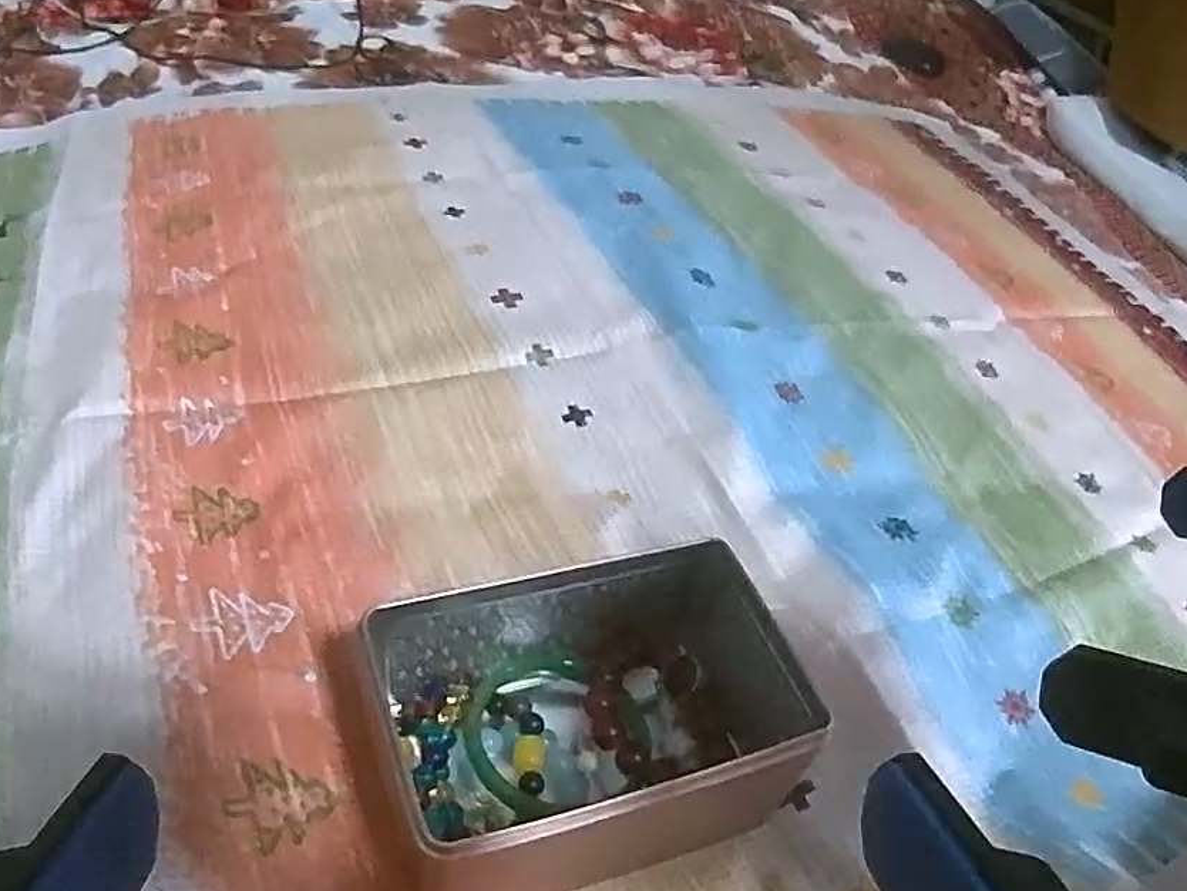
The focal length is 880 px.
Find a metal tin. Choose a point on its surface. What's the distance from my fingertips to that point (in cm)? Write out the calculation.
Where the fingertips would meet: at (507, 752), depth ≈ 13.1 cm
Metal tin: at (693, 595), depth ≈ 33.9 cm
Ahead = object depth - fingertip depth = 33.9 - 13.1 = 20.8 cm
Right of the fingertips ≈ 7.3 cm
Down from the fingertips ≈ -0.7 cm
Total distance = √(ahead² + right² + down²) = √(20.8² + 7.3² + (-0.7)²) = 22.1 cm
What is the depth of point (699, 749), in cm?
33.3
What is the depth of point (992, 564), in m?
0.424
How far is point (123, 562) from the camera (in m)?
0.359
